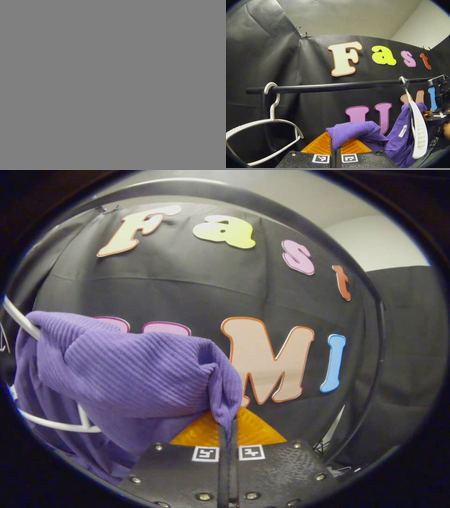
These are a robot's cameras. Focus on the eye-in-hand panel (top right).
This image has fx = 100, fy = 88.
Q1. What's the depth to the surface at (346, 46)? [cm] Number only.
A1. 73.4

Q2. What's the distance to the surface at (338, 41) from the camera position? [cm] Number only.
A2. 80.0

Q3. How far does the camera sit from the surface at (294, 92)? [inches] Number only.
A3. 7.1

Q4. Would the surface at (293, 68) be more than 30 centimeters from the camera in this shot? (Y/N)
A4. Y

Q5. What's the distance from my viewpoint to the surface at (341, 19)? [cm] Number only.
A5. 152.9

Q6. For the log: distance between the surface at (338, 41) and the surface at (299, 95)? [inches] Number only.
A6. 25.3

